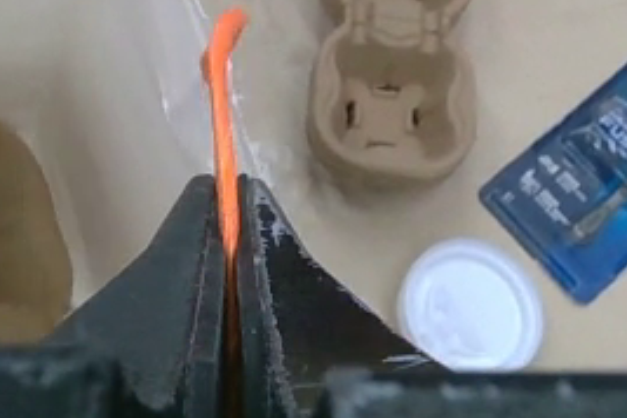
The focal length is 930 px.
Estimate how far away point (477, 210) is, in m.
0.643
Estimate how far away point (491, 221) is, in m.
0.640
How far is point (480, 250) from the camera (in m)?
0.614
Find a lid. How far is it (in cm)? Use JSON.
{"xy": [470, 311], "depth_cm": 59.6}
